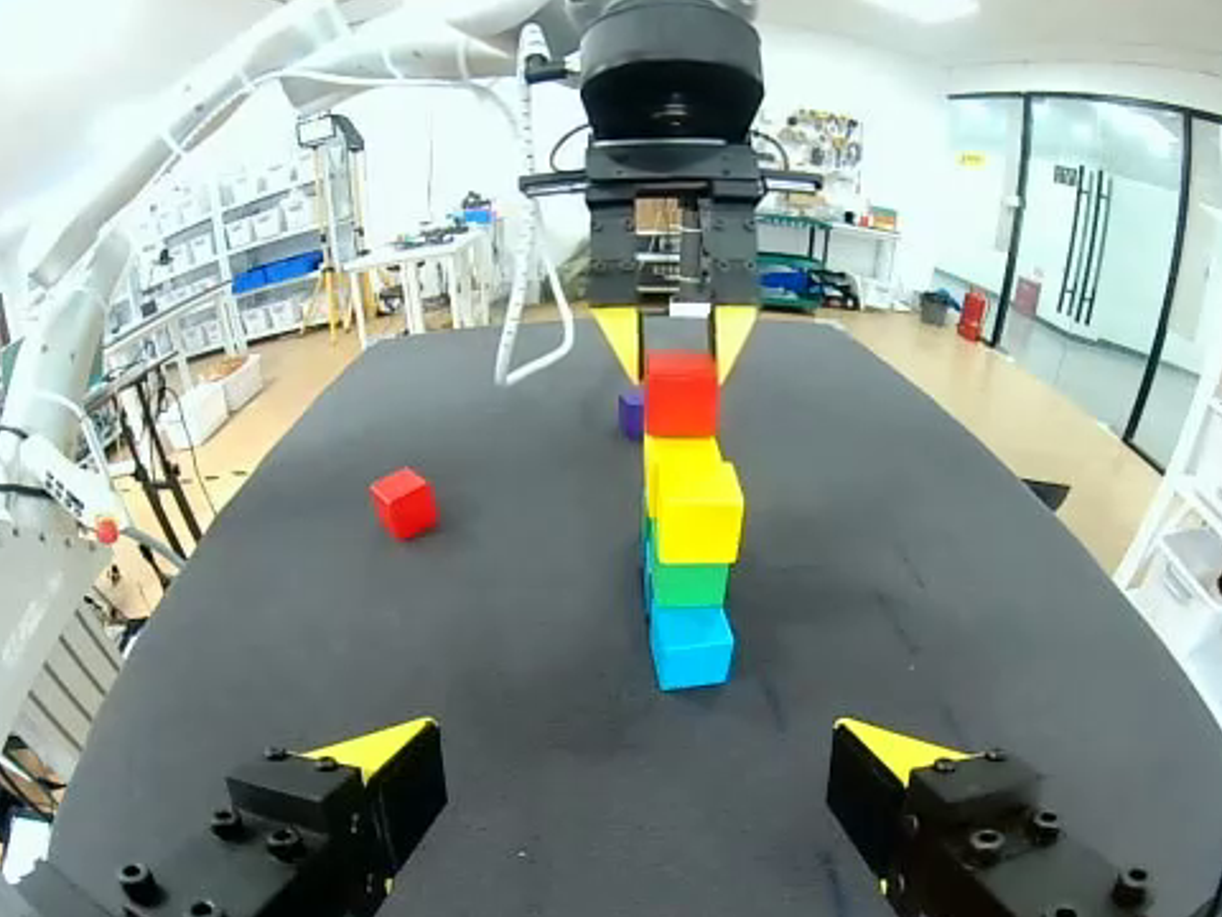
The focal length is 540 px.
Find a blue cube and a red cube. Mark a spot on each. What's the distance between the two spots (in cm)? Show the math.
Blue cube: pixel (693, 640), depth ≈ 21.9 cm
Red cube: pixel (681, 378), depth ≈ 21.4 cm
Gap across the image ≈ 10.8 cm
Depth gap = 21.9 − 21.4 = 0.5 cm
Distance = √(gap across the image² + depth gap²) = √(10.8² + 0.5²) = 10.8 cm
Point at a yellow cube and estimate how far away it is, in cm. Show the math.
Location: (698, 500)
Opposite edges: (698, 464), (698, 564)
Size in the image = 564 − 464 = 100 px
Physical size ≈ 3.8 cm
Depth = focal length × physical size / size in the image = 540 × 3.8 / 100 = 20.5 cm
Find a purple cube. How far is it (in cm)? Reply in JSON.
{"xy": [630, 406], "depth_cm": 40.5}
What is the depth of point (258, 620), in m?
0.25
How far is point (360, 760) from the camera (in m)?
0.08
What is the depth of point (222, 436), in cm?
220.5
